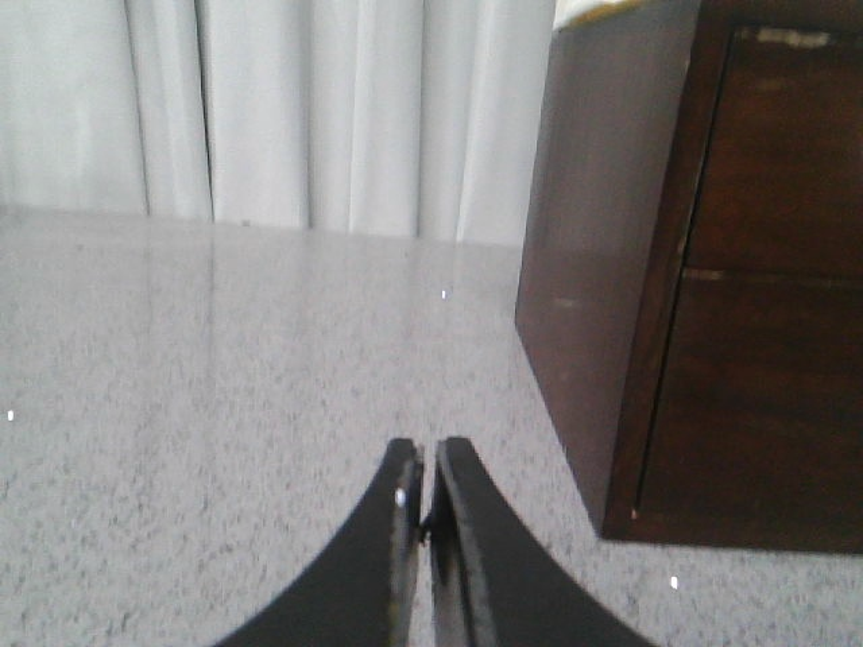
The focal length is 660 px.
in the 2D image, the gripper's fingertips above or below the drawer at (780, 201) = below
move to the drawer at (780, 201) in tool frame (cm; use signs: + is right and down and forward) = 12.3, -2.1, 13.0
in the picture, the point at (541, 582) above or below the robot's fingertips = below
